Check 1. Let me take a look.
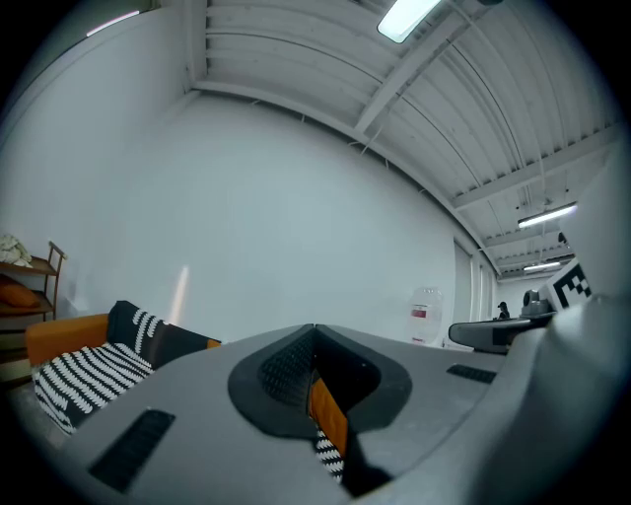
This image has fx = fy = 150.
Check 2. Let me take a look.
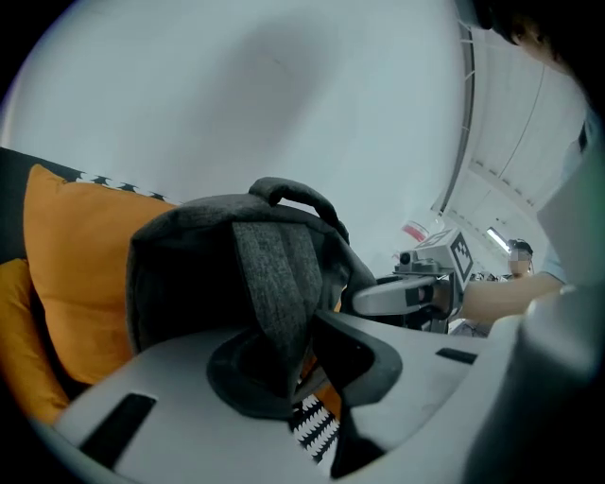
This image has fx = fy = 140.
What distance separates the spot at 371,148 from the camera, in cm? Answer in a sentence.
From the viewpoint of this photo, the spot at 371,148 is 46.8 cm away.
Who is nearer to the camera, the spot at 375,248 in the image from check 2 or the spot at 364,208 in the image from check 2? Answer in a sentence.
From the camera's viewpoint, the closer of the spot at 375,248 in the image from check 2 and the spot at 364,208 in the image from check 2 is the spot at 364,208 in the image from check 2.
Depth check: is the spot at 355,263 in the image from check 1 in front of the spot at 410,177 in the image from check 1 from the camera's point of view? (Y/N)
Y.
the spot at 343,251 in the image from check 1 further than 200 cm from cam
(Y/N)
N.
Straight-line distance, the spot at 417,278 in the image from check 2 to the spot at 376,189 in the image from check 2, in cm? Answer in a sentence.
The spot at 417,278 in the image from check 2 and the spot at 376,189 in the image from check 2 sit about 64.6 cm from each other.
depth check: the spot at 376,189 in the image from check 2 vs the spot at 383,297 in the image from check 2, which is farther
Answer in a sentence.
In terms of distance to the camera, between the spot at 376,189 in the image from check 2 and the spot at 383,297 in the image from check 2 the larger belongs to the spot at 376,189 in the image from check 2.
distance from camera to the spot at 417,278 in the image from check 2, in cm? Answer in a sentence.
The spot at 417,278 in the image from check 2 lies at roughly 14.3 cm from the camera.
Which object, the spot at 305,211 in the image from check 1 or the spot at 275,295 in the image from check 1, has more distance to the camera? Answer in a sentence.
Of the two, the spot at 305,211 in the image from check 1 and the spot at 275,295 in the image from check 1, the farther is the spot at 305,211 in the image from check 1.
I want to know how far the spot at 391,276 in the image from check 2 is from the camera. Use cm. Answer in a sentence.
The distance between the lens and the spot at 391,276 in the image from check 2 is 19.9 cm.
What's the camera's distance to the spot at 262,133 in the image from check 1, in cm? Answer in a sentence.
The scene depth at the spot at 262,133 in the image from check 1 is 109.3 cm.
